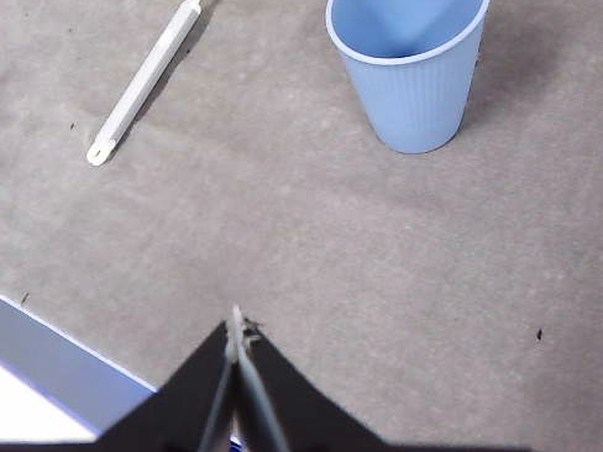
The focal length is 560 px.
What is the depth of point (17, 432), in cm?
38.3
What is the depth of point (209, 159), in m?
0.42
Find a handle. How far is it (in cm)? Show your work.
Pixel: (184, 19)
Edge pixels: (91, 163), (196, 0)
Size in the image = √((196 - 91)² + (163 - 0)²) = 194 px
True size ≈ 17.0 cm
Depth = focal length × true size / size in the image = 560 × 17.0 / 194 = 49.1 cm
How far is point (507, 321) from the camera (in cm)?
31.0
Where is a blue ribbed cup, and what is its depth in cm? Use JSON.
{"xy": [407, 10], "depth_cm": 34.4}
